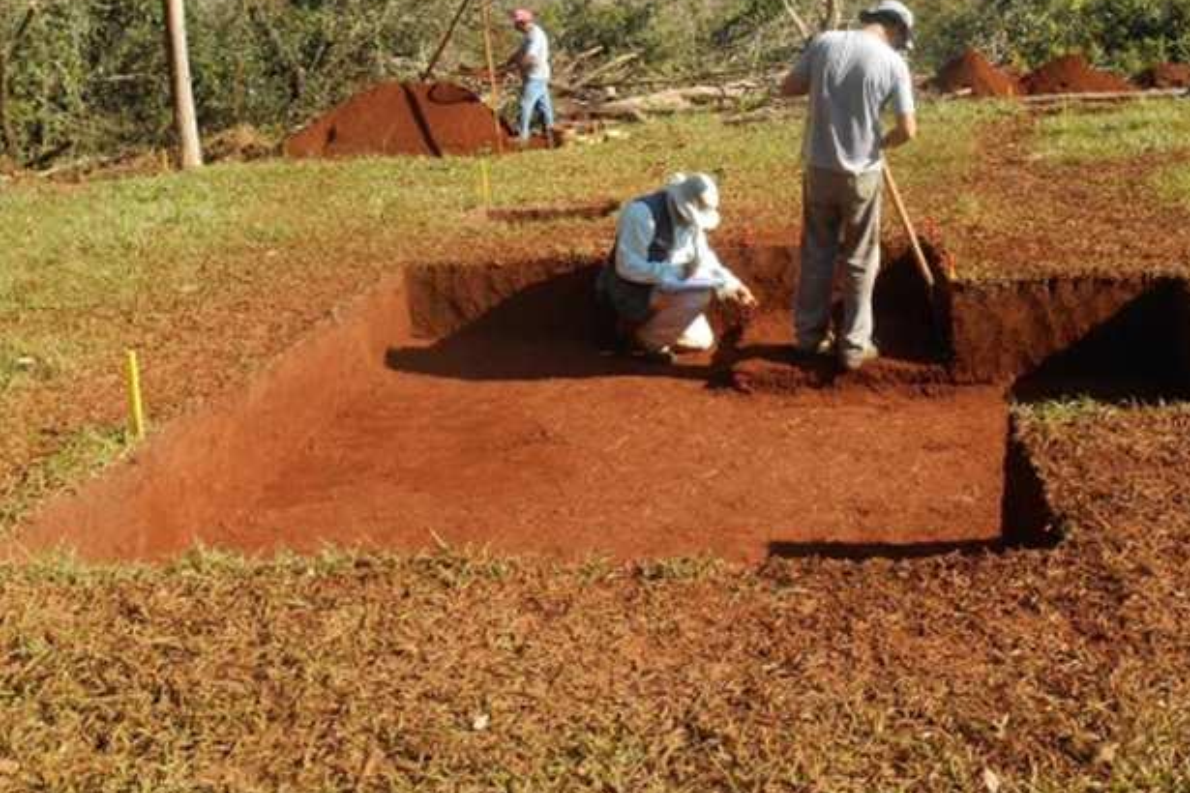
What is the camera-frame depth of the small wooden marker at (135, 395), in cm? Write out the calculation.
Edge pixels: (130, 349), (140, 440)
True size across the line of sight ≈ 39.3 cm
Size in the image = √((140 - 130)² + (440 - 349)²) = 92 px
Focal length ≈ 1340 px
Distance = focal length × true size / size in the image = 1340 × 39.3 / 92 = 572.4 cm
